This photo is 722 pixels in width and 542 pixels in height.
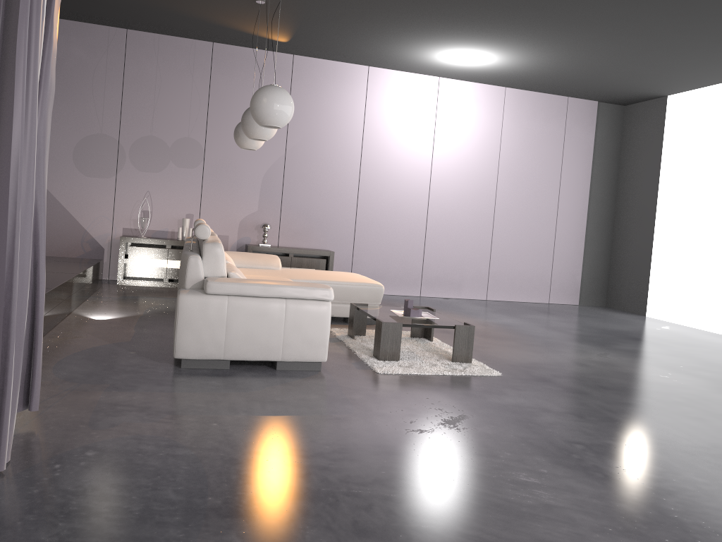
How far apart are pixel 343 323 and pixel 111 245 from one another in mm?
3375

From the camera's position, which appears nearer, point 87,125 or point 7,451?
point 7,451

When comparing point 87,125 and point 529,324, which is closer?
point 529,324

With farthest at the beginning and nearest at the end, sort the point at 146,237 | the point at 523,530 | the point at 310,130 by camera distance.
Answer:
1. the point at 310,130
2. the point at 146,237
3. the point at 523,530

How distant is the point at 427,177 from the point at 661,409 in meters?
5.22

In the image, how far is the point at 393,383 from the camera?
378 centimetres

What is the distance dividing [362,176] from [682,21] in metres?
4.06

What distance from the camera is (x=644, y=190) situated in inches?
344

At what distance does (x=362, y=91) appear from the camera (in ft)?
26.9

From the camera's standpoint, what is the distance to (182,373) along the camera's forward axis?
3593mm

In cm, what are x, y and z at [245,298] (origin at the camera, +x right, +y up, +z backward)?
(-70, -35, -377)

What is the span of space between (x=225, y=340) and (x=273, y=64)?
5035 mm

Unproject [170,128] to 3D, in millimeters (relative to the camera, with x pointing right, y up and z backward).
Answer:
(-2324, 1355, -7609)

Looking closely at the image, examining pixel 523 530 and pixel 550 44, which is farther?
pixel 550 44

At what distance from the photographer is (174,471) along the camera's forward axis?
2.27 m

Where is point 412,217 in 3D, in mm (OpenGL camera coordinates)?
(694, 304, -8474)

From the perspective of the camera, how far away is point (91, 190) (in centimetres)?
741

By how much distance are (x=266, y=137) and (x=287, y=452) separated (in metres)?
3.14

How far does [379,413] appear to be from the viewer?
3.15m

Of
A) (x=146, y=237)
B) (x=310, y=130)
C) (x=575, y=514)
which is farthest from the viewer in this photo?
(x=310, y=130)

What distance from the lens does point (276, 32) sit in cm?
703

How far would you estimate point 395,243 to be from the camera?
27.7 ft

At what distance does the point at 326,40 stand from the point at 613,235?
5.17m
